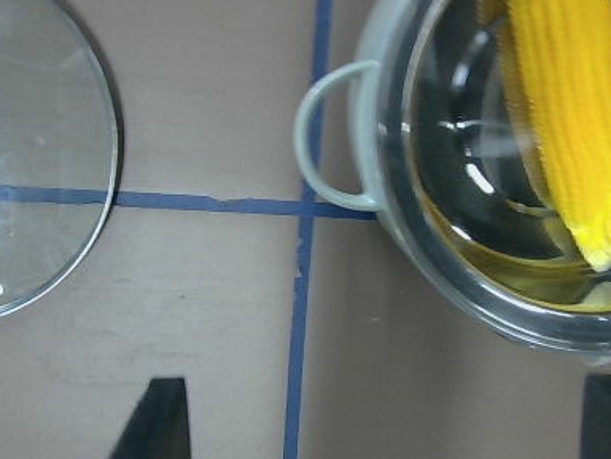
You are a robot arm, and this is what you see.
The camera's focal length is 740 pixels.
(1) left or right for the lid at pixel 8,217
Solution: Aligning the TCP with the lid at pixel 8,217 requires a shift to the left.
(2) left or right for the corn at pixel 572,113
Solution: Aligning the TCP with the corn at pixel 572,113 requires a shift to the right.
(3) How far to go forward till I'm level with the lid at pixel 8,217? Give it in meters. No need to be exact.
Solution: In the pointing direction, the distance still to close between the jaws and the lid at pixel 8,217 is 0.31 meters.
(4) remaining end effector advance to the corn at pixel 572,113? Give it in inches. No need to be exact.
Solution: The gripper's remaining advance to be level with the corn at pixel 572,113 is 9 inches.
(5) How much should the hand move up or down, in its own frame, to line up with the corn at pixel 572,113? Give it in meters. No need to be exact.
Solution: In the tool frame, the vertical correction needed to align with the corn at pixel 572,113 is 0.05 meters up.
